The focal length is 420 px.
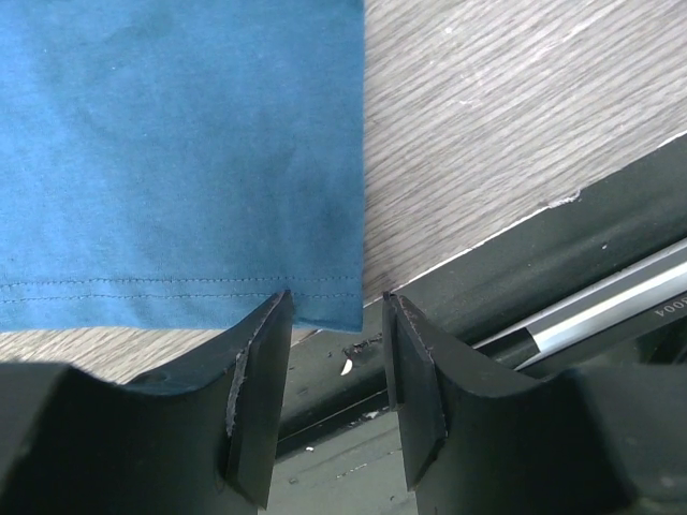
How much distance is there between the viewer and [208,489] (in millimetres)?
71

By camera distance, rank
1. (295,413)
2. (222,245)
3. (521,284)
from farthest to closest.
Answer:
(295,413), (521,284), (222,245)

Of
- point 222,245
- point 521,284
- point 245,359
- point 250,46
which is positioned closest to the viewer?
point 245,359

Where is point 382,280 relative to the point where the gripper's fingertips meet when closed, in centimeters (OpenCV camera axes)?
(1.6, -1.0, 0.1)

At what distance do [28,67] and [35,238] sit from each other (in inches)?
2.25

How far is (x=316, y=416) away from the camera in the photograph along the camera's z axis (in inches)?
7.52

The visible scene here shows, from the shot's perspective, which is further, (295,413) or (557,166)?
(295,413)

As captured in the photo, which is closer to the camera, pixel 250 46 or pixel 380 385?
pixel 250 46

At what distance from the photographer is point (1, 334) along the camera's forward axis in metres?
0.161

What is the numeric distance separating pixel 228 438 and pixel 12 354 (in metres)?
0.142

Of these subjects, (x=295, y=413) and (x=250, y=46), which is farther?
(x=295, y=413)

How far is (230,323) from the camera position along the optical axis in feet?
0.511

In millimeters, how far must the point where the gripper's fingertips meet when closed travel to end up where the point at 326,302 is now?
5

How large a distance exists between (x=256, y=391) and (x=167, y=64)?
103mm

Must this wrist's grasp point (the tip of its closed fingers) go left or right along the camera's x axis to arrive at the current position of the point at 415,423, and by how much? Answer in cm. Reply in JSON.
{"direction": "right", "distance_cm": 1.9}

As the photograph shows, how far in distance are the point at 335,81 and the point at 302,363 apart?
0.113 meters

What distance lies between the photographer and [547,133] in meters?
0.133

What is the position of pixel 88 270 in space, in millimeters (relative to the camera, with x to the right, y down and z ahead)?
(-94, 5, 152)

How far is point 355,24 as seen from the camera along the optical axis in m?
0.124

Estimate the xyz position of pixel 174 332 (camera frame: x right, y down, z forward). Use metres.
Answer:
(-0.065, 0.029, 0.159)

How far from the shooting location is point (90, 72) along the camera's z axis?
131 mm

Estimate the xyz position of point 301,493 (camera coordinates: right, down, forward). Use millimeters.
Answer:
(-19, 105, 185)

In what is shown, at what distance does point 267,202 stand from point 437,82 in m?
0.066

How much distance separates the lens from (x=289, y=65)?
0.422 feet

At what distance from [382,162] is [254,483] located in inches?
3.86

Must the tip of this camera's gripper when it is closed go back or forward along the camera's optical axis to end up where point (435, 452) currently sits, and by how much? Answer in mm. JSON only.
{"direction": "back", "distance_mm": 73}

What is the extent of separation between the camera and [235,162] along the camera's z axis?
0.138 meters
